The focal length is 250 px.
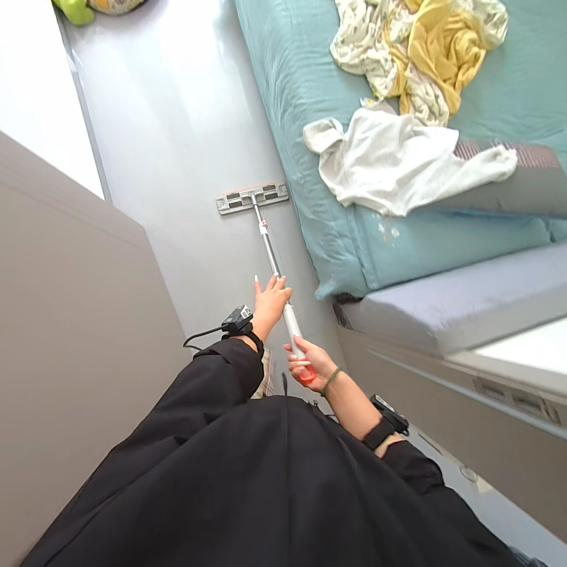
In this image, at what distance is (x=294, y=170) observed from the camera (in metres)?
1.126

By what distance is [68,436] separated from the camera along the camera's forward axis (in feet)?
1.435

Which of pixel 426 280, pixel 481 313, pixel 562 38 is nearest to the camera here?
pixel 481 313

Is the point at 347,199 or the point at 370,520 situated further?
the point at 347,199

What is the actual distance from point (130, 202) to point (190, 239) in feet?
1.228

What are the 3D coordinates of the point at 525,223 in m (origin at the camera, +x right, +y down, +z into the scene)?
(0.893, -0.220, 0.910)

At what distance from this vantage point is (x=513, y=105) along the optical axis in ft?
3.570

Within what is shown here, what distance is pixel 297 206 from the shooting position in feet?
4.039

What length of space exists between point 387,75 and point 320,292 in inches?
34.79

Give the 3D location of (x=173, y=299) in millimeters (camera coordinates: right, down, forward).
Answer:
(-595, 88, 1329)

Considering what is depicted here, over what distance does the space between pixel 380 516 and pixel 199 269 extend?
132.5cm

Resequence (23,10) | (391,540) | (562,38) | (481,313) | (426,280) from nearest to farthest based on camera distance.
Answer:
(391,540) → (481,313) → (426,280) → (562,38) → (23,10)

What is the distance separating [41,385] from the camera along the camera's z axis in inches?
17.78

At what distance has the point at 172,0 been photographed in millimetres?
1523

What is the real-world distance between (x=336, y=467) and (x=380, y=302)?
62.5cm

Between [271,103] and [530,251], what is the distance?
50.27 inches

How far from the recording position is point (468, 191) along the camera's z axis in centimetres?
78.3

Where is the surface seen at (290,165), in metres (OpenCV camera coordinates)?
(0.032, -0.566, 1.183)

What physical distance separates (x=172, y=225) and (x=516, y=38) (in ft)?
5.876

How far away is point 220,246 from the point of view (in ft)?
4.536

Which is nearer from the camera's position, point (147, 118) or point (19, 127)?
point (19, 127)

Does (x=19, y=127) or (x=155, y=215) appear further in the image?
(x=155, y=215)

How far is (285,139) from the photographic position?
1.166 m
